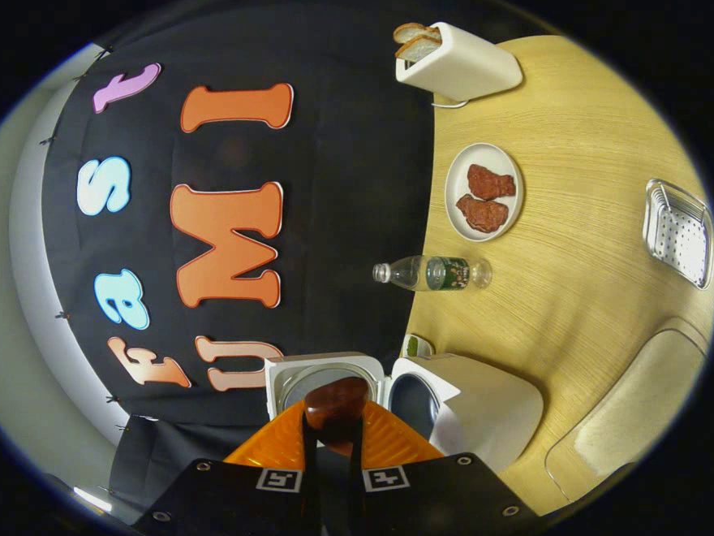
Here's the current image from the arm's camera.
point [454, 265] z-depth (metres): 0.411
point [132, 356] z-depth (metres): 0.597
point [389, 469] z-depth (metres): 0.061
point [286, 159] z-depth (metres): 0.536
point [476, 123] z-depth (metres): 0.410
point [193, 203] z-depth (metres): 0.513
